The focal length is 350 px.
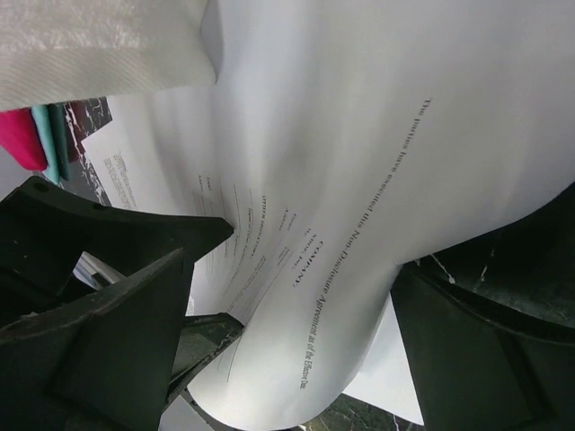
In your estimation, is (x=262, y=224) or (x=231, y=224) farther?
(x=231, y=224)

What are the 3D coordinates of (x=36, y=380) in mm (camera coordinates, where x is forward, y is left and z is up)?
(60, 44, -28)

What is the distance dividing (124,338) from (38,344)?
0.105ft

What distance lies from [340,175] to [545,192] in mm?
69

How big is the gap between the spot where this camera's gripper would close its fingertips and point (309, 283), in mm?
13

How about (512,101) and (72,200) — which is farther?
(72,200)

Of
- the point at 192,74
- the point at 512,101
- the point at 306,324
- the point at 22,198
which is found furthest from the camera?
the point at 22,198

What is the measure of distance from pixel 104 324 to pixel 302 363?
0.09m

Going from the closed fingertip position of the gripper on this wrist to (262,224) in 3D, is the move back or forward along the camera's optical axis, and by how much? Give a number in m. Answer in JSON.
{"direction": "forward", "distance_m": 0.048}

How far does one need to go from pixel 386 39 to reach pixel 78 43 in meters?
0.11

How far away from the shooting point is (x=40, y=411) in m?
0.06

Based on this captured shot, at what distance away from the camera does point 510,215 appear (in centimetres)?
11.1

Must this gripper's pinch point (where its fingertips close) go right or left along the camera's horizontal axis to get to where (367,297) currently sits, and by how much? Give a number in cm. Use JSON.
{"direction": "right", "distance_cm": 3.2}

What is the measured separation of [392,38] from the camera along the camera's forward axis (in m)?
0.11

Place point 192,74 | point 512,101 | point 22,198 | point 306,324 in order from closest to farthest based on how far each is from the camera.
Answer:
point 512,101
point 306,324
point 192,74
point 22,198

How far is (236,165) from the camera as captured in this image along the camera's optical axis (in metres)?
0.19

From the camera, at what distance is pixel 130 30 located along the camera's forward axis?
0.13 metres

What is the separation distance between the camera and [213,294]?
10.46 inches

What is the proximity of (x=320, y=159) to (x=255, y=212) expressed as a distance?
6.2 centimetres

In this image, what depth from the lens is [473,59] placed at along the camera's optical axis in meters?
0.10

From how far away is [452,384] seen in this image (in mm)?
91

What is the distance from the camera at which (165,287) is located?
0.396 ft

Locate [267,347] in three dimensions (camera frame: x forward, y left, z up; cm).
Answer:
(14.6, 1.0, -5.3)

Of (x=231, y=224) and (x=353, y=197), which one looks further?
(x=231, y=224)

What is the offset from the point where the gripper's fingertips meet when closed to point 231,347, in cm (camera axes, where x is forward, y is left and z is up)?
(0.7, 2.5, -3.8)

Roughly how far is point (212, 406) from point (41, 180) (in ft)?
0.53

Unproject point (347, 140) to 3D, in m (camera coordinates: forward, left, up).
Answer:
(0.136, -0.022, 0.031)
